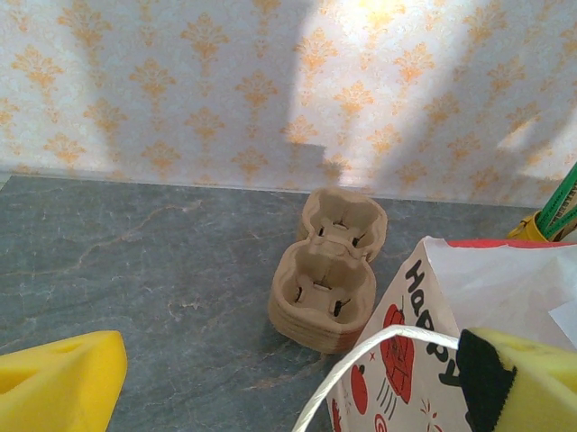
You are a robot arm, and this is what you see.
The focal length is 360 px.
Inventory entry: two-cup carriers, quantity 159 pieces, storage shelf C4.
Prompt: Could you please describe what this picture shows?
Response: A stack of brown cup carriers rests on a dark grey, veined surface against a patterned wall, with a white and red printed bag nearby and yellow gripper fingers at the edges.

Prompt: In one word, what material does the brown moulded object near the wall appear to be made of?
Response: Pulp

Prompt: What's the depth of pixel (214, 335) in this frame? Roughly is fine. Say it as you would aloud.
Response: sixteen inches

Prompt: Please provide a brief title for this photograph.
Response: Cup carriers beside a printed bag

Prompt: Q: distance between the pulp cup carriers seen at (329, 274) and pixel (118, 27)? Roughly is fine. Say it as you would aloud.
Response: sixteen inches

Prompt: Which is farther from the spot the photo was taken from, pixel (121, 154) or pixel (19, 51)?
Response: pixel (121, 154)

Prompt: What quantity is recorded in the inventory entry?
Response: 159 pieces

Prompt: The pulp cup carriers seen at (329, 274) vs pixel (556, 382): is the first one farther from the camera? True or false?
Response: true

